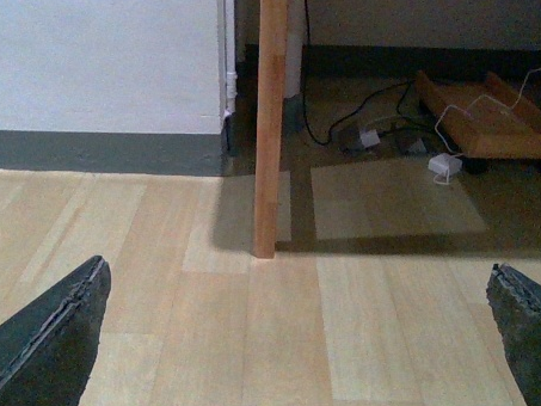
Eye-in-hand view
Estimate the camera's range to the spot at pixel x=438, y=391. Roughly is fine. 27 in
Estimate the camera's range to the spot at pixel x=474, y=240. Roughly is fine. 38 in
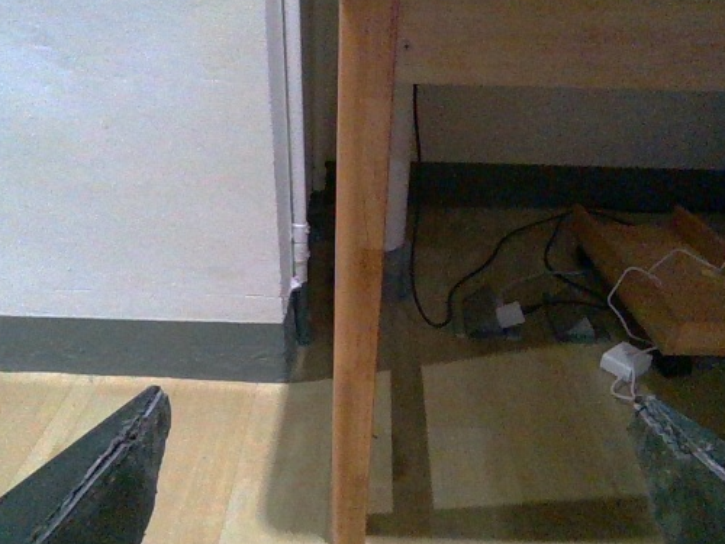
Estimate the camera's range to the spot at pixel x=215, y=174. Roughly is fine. 28 in
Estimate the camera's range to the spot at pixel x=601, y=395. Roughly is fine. 36 in
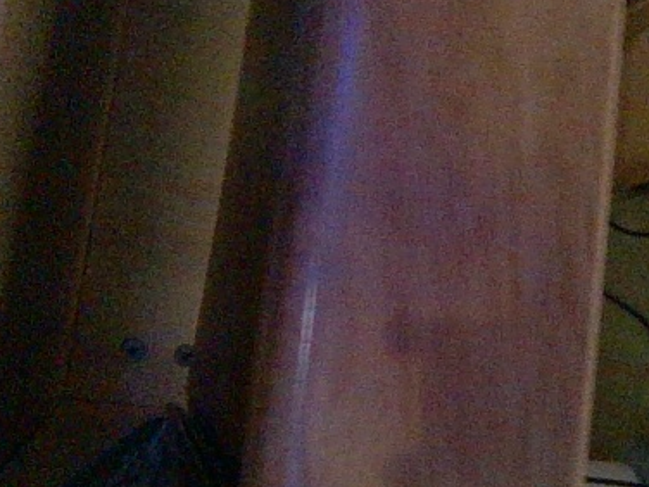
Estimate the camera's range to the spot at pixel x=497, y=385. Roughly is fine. 3 in
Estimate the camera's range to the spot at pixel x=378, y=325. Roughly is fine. 3 in
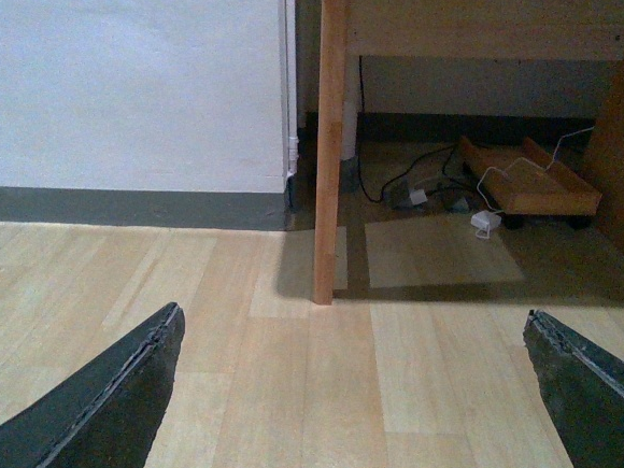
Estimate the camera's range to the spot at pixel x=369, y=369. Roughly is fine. 30 in
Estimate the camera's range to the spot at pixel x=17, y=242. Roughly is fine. 41 in
